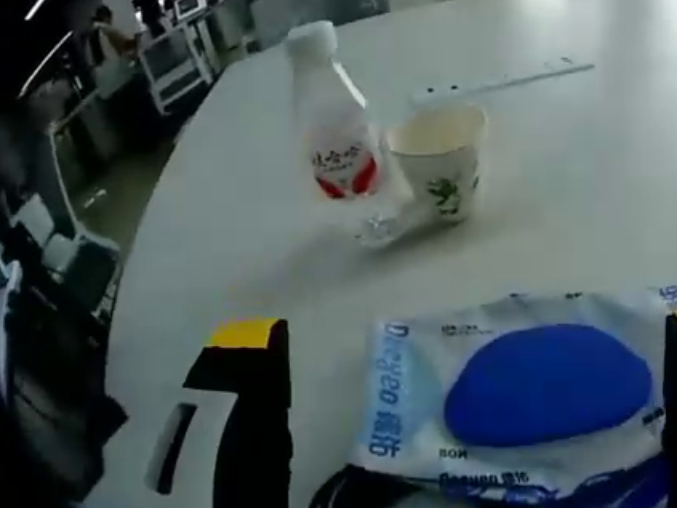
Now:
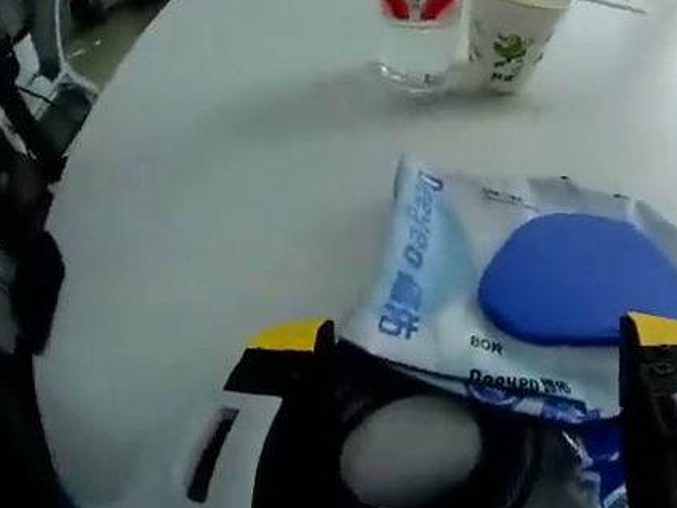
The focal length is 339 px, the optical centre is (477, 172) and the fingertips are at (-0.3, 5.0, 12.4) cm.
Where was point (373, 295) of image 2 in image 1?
[360, 432]
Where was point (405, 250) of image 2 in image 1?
[381, 394]
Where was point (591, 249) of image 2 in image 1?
[541, 358]
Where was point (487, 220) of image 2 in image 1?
[447, 354]
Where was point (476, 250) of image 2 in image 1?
[440, 381]
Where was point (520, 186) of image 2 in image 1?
[475, 315]
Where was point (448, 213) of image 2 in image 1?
[415, 354]
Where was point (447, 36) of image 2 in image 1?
[384, 194]
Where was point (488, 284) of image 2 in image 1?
[451, 408]
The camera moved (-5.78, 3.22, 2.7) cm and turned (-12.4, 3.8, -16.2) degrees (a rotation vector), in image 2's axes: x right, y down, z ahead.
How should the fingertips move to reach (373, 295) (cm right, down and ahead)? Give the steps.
Same point in image 1: (360, 432)
Lens distortion: too large to triangulate
Estimated depth ≈ 11.7 cm
Right of the camera ≈ -3.9 cm
Down from the camera ≈ 4.6 cm
Offset = (right, down, depth) - fingertips = (-3.9, 4.6, 11.7) - (-0.3, 5.0, 12.4) = (-3.6, -0.4, -0.7) cm
Between the fingers? maybe
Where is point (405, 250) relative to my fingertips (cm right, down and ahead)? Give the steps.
Same point in image 1: (381, 394)
Lens distortion: too large to triangulate
Estimated depth ≈ 13.3 cm
Right of the camera ≈ -2.9 cm
Down from the camera ≈ 3.2 cm
Offset = (right, down, depth) - fingertips = (-2.9, 3.2, 13.3) - (-0.3, 5.0, 12.4) = (-2.6, -1.8, 0.9) cm
Between the fingers? no
